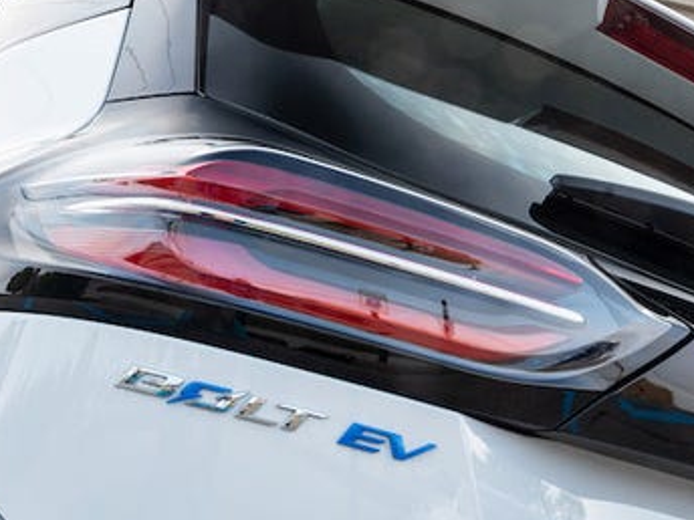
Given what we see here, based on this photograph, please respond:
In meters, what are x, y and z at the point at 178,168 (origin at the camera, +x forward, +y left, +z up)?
(1.05, 0.14, 0.08)

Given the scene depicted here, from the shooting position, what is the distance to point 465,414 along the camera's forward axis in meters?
0.99

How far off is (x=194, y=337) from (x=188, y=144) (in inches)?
7.3

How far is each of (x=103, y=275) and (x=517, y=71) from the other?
0.64 meters

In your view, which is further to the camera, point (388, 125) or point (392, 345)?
point (388, 125)

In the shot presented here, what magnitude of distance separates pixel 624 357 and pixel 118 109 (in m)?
0.51

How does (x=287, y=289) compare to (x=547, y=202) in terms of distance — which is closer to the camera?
(x=287, y=289)

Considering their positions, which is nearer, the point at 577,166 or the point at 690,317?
the point at 690,317

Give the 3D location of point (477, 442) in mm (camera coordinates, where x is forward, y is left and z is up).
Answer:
(985, -98, -139)

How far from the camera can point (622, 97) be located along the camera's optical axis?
1.59 m

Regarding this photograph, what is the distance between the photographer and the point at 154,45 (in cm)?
123

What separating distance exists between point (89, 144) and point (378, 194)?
0.28 m

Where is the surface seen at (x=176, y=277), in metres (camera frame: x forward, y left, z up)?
(1.00, 0.14, -0.01)

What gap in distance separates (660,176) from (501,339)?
24.4 inches

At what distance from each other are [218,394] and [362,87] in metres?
0.41

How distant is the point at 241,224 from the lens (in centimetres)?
102

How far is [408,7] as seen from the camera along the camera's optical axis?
1.42 meters

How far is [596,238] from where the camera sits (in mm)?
1188

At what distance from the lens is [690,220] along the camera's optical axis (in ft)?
3.98

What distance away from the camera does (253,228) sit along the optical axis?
3.35 feet

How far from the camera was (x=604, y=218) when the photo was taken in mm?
1196
